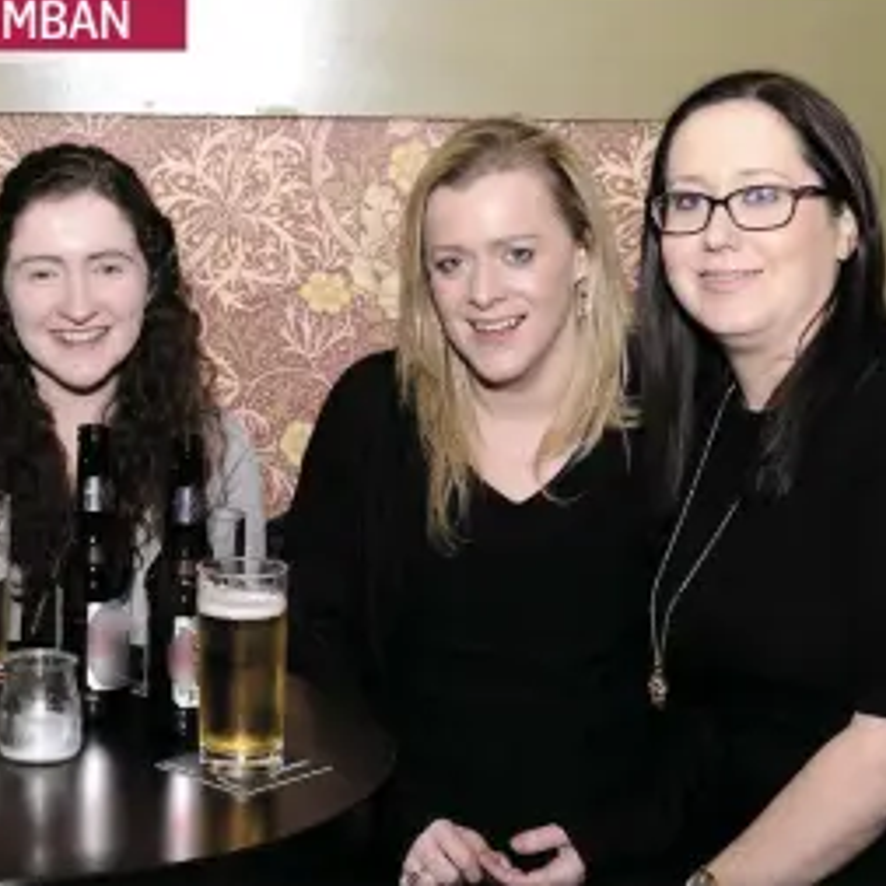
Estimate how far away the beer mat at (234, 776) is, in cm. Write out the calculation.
Edge pixels: (156, 763), (330, 772)
Real size ≈ 14.9 cm
Apparent size = √((330 − 156)² + (772 − 763)²) = 174 px
Focal length ≈ 1730 px
Distance from the camera = focal length × real size ÷ apparent size = 1730 × 14.9 ÷ 174 = 148.1 cm
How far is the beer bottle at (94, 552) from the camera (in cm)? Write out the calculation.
Edge pixels: (100, 423), (96, 717)
Real size ≈ 28.7 cm
Apparent size = √((100 − 96)² + (717 − 423)²) = 294 px
Distance from the camera = focal length × real size ÷ apparent size = 1730 × 28.7 ÷ 294 = 168.9 cm
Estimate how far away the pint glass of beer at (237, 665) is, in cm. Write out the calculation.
Edge pixels: (242, 559), (242, 770)
Real size ≈ 18.1 cm
Apparent size = 770 − 559 = 211 px
Distance from the camera = focal length × real size ÷ apparent size = 1730 × 18.1 ÷ 211 = 148.4 cm
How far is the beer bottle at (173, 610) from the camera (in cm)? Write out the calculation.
Edge pixels: (187, 435), (165, 741)
Real size ≈ 29.6 cm
Apparent size = √((187 − 165)² + (741 − 435)²) = 307 px
Distance from the camera = focal length × real size ÷ apparent size = 1730 × 29.6 ÷ 307 = 166.8 cm
